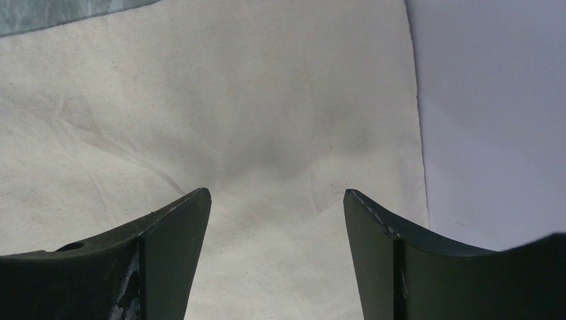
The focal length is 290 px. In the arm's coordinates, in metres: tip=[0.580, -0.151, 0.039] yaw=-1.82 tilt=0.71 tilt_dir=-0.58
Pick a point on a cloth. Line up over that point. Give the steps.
Cloth: at (242, 98)
Going straight down, the gripper lands at: (267, 181)
Offset right in the picture ≈ -0.013 m
Offset up in the picture ≈ 0.048 m
Picture right, in the arm's axes = (cos(yaw), sin(yaw)) = (cos(-1.82), sin(-1.82)) = (-0.247, -0.969)
Picture up, in the arm's axes = (-sin(yaw), cos(yaw)) = (0.969, -0.247)
Move = offset right × picture right + offset up × picture up = -0.013 × (-0.247, -0.969) + 0.048 × (0.969, -0.247) = (0.050, 0.001) m
New position = tip + move = (0.580, -0.151) + (0.050, 0.001) = (0.630, -0.150) m
Length of the move = √(0.050² + 0.001²) = 0.050 m
Lined up to begin with (within 0.02 m)? 0.050 ≥ 0.02, so no
